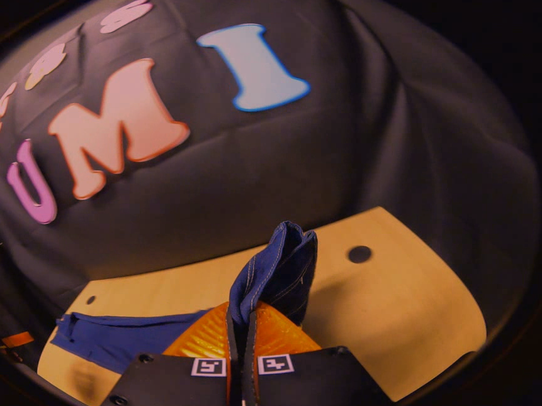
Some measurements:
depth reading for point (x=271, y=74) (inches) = 13.3
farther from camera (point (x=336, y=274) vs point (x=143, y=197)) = point (x=143, y=197)
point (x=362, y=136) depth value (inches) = 17.3
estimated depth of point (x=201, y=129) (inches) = 14.6
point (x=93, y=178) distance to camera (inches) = 13.8
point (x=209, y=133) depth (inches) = 14.9
